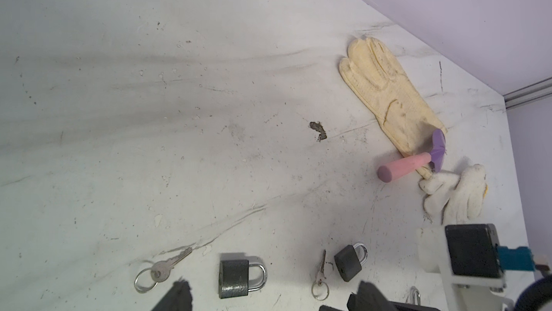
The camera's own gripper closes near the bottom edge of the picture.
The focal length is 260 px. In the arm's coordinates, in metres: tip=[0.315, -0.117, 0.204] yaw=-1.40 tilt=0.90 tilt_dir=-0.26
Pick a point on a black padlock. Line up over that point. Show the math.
Black padlock: pixel (233, 268)
Where the gripper would land: (184, 266)
Gap right in the picture ≈ 0.045 m
Gap up in the picture ≈ -0.003 m
Picture right, in the arm's axes = (cos(yaw), sin(yaw)) = (cos(-1.40), sin(-1.40)) = (0.170, -0.985)
Picture up, in the arm's axes = (-sin(yaw), cos(yaw)) = (0.985, 0.170)
Move = gap right × picture right + gap up × picture up = 0.045 × (0.170, -0.985) + (-0.003) × (0.985, 0.170) = (0.005, -0.045) m
Target = tip + move = (0.315, -0.117) + (0.005, -0.045) = (0.320, -0.162) m
Distance to move = √(0.005² + (-0.045)²) = 0.045 m
Lined up before the move (within 0.02 m)? 0.045 ≥ 0.02, so no
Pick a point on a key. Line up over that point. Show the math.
Key: pixel (161, 268)
Where the gripper would land: (184, 266)
Gap right in the picture ≈ -0.020 m
Gap up in the picture ≈ -0.001 m
Picture right, in the arm's axes = (cos(yaw), sin(yaw)) = (cos(-1.40), sin(-1.40)) = (0.170, -0.985)
Picture up, in the arm's axes = (-sin(yaw), cos(yaw)) = (0.985, 0.170)
Move = gap right × picture right + gap up × picture up = -0.020 × (0.170, -0.985) + (-0.001) × (0.985, 0.170) = (-0.004, 0.020) m
Target = tip + move = (0.315, -0.117) + (-0.004, 0.020) = (0.311, -0.097) m
Distance to move = √((-0.004)² + 0.020²) = 0.02040 m
Lined up before the move (within 0.02 m)? 0.02040 ≥ 0.02, so no
